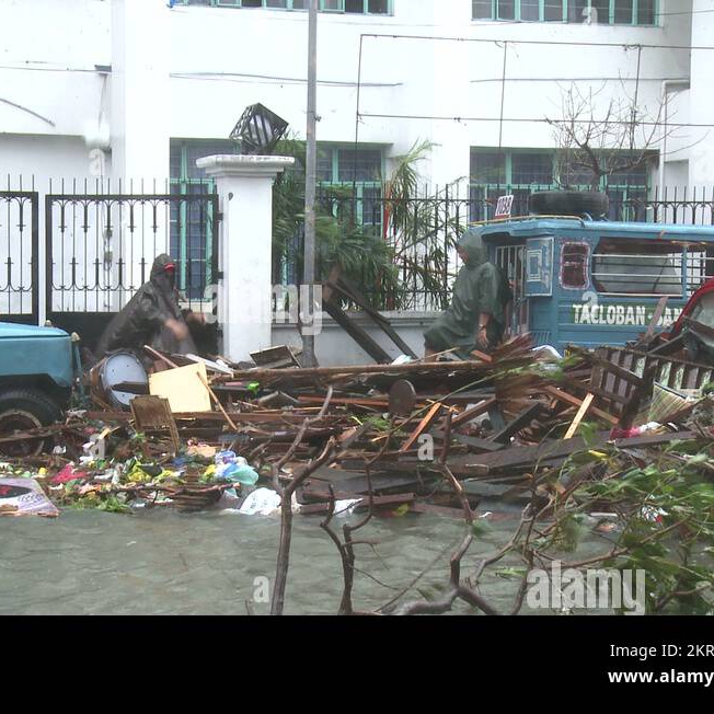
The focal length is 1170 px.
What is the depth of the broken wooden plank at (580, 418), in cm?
932.0
